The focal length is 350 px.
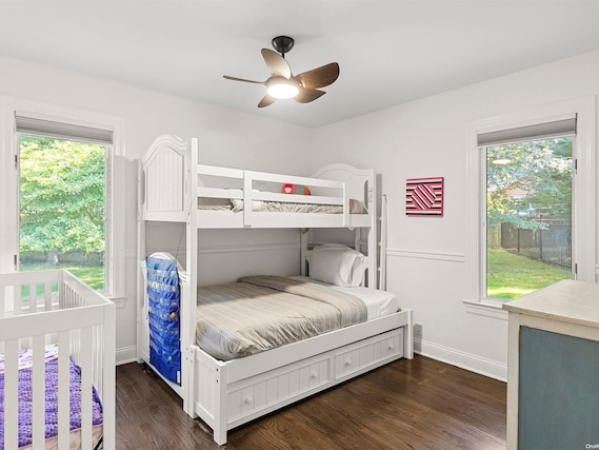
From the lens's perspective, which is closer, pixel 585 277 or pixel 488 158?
pixel 585 277

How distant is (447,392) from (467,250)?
117 cm

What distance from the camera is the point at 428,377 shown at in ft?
9.58

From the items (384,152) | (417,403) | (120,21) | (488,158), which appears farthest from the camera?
(384,152)

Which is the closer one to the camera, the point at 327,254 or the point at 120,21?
the point at 120,21

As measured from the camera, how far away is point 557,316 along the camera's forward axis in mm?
1268

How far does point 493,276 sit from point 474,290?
0.21m

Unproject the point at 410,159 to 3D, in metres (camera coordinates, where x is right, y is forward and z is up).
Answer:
(1.09, 3.50, 0.65)

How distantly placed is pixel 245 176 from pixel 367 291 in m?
1.63

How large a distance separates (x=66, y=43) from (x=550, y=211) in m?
3.72

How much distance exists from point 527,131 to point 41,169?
3.88 meters

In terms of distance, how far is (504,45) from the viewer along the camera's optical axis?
239 centimetres

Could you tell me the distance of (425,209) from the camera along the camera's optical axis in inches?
132

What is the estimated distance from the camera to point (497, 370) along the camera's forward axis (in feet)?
9.59

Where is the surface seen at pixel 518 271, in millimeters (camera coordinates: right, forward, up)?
(1815, 2971, -385)

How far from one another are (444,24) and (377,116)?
1.65 m

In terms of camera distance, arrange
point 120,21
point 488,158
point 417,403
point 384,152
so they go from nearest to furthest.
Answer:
point 120,21 < point 417,403 < point 488,158 < point 384,152

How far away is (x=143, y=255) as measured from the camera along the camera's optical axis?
3.06m

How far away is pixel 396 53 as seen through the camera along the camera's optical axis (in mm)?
2479

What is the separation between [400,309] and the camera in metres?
3.37

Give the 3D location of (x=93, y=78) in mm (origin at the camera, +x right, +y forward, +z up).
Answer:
(-1724, 2845, 1221)

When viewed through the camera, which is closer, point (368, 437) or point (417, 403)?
point (368, 437)

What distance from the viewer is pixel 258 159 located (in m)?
4.01
